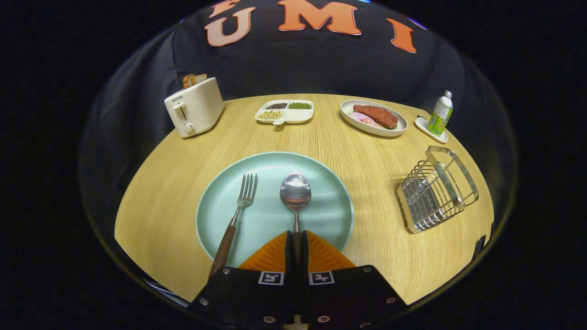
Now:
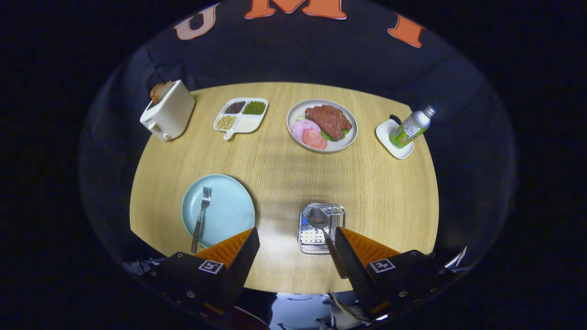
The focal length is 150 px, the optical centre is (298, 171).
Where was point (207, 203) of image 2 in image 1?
[249, 199]
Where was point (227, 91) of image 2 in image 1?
[259, 100]
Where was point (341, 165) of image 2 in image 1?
[406, 147]
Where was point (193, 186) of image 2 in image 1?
[226, 174]
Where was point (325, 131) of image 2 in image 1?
[379, 121]
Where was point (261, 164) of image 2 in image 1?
[327, 148]
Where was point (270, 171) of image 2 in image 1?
[342, 154]
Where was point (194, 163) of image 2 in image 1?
[227, 153]
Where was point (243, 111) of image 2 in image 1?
[288, 107]
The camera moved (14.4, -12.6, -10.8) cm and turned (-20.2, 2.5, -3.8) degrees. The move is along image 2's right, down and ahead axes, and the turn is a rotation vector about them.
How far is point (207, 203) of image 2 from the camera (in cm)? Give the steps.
Match in image 1: (249, 199)
Lens distortion: too large to triangulate
Depth ~ 31.6 cm
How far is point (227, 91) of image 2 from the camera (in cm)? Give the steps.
Match in image 1: (259, 100)
Lens distortion: too large to triangulate
Depth ~ 48.0 cm
